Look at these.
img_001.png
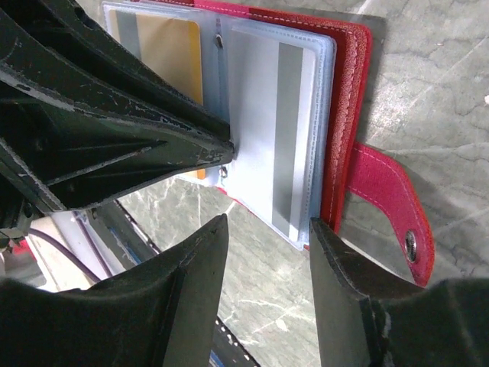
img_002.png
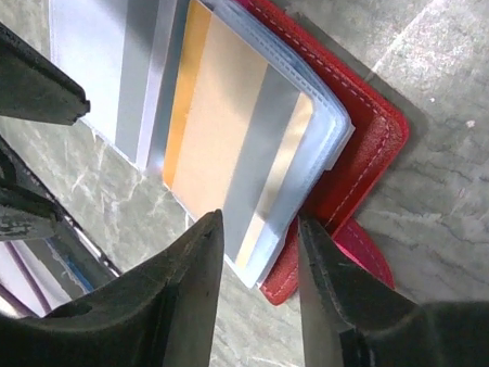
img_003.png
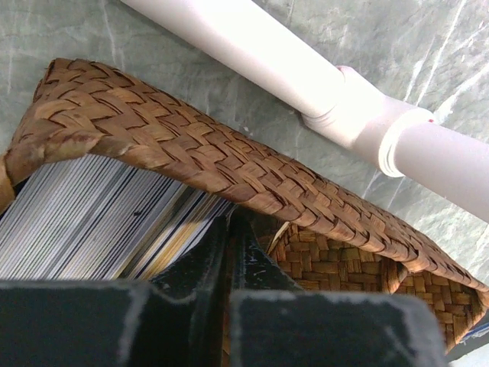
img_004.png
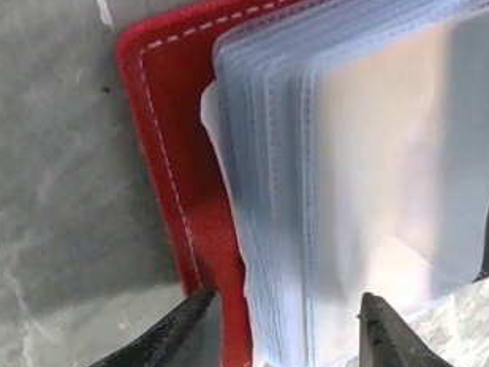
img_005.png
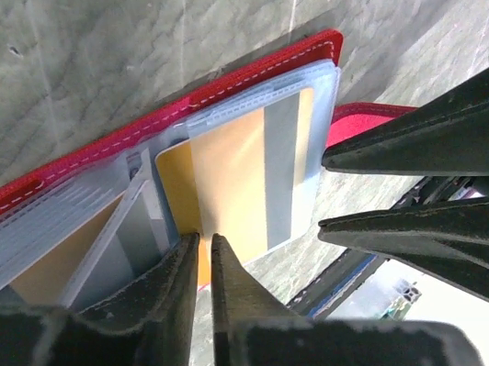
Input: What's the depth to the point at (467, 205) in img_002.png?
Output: 112 mm.
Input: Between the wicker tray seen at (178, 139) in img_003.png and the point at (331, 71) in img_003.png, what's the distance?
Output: 83 mm.
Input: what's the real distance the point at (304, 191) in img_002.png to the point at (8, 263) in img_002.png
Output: 608 mm.
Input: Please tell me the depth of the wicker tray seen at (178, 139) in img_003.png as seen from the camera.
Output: 98 mm.
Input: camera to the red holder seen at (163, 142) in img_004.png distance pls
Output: 127 mm.
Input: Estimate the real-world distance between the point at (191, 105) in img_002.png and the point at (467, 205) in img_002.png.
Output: 93 mm.
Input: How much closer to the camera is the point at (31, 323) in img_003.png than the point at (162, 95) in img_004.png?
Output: 90 mm.
